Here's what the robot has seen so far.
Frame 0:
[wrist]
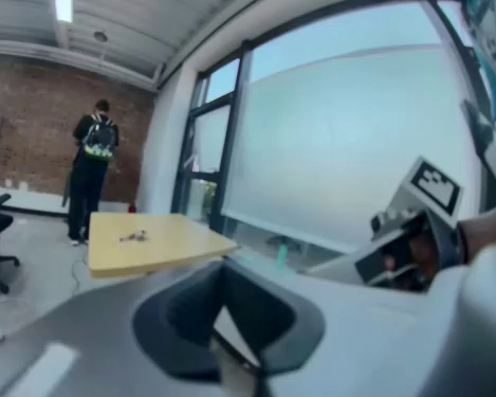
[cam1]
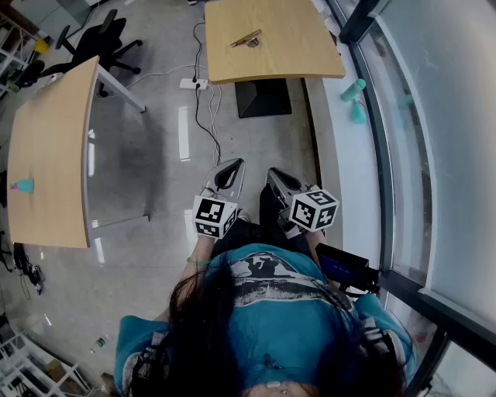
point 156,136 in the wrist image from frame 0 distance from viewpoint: 2.1 meters
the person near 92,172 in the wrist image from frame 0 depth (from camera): 1.2 meters
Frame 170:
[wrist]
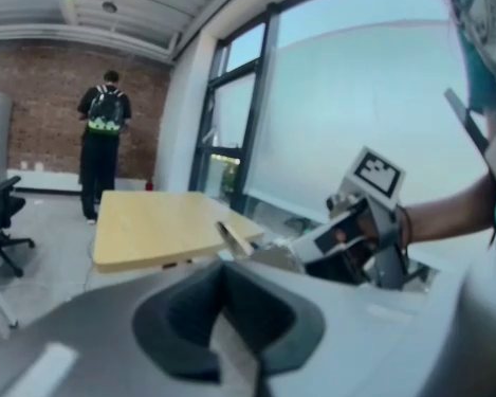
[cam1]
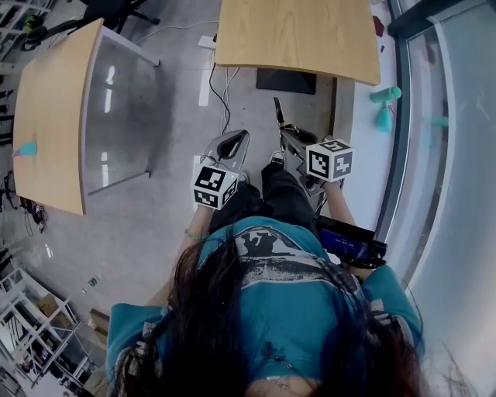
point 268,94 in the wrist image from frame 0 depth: 1.2 meters
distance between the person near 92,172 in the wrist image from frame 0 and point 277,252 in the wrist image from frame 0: 2.0 meters
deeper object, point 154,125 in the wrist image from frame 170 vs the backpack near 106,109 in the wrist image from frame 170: Point 154,125 in the wrist image from frame 170
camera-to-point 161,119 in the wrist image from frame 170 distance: 2.4 meters
